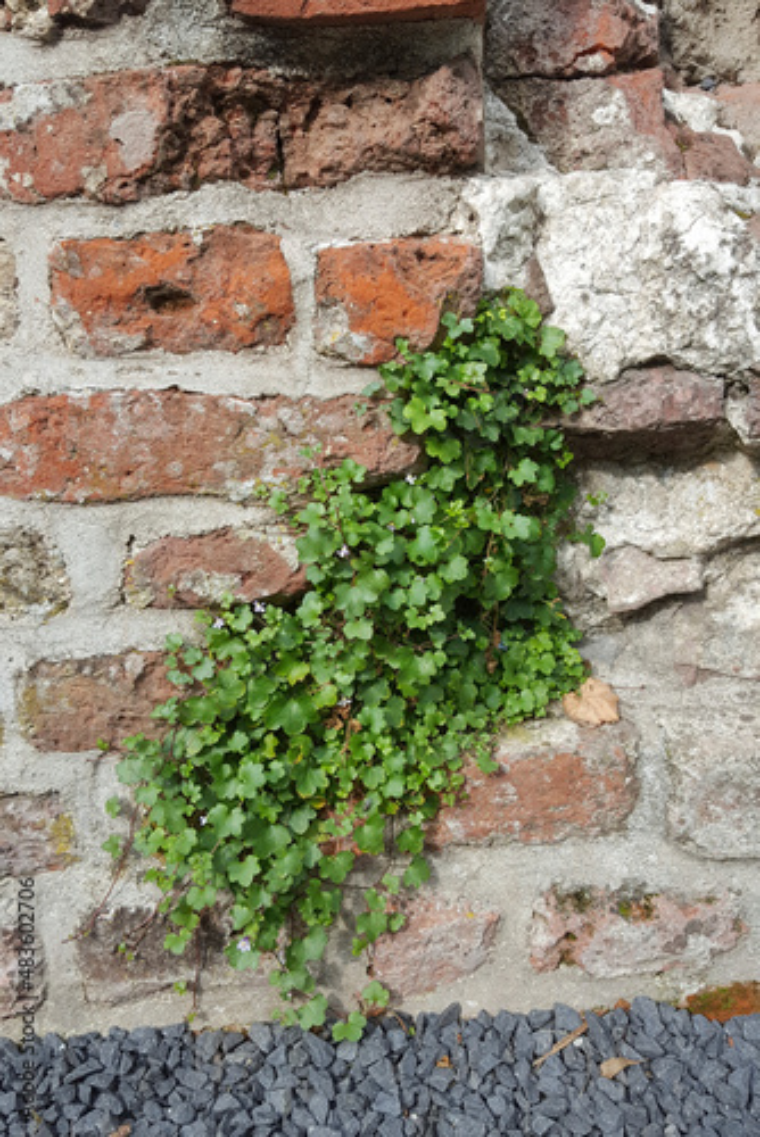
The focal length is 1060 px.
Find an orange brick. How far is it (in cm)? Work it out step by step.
Position in the image: (392, 294)
Edge pixels: (317, 321), (481, 260)
Apparent size = √((481 − 317)² + (321 − 260)²) = 175 px
Physical size ≈ 9.6 cm
Distance = focal length × physical size ÷ apparent size = 1060 × 9.6 ÷ 175 = 58.1 cm
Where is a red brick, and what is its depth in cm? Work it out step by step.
Position in the image: (171, 292)
Edge pixels: (53, 296), (290, 287)
Apparent size = √((290 − 53)² + (296 − 287)²) = 237 px
Physical size ≈ 12.8 cm
Distance = focal length × physical size ÷ apparent size = 1060 × 12.8 ÷ 237 = 57.2 cm
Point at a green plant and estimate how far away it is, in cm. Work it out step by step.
Position in the image: (369, 660)
Edge pixels: (185, 947), (547, 333)
Apparent size = √((547 − 185)² + (947 − 333)²) = 713 px
Physical size ≈ 40.6 cm
Distance = focal length × physical size ÷ apparent size = 1060 × 40.6 ÷ 713 = 60.4 cm
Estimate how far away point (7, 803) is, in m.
0.62
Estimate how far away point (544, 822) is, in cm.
64.3
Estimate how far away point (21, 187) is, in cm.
56.8
